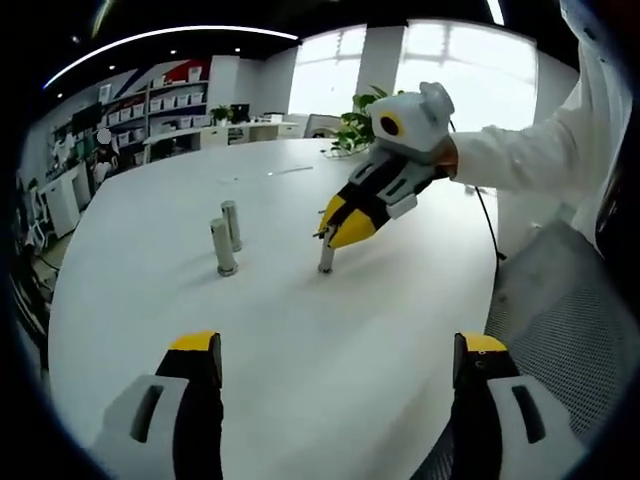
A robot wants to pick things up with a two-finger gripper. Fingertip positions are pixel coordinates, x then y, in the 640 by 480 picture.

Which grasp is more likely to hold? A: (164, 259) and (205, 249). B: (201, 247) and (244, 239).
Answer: B

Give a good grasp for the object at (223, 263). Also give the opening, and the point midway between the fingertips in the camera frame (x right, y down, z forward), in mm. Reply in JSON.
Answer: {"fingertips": [[207, 244], [238, 249]], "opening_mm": 42, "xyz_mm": [-122, 3, 209]}

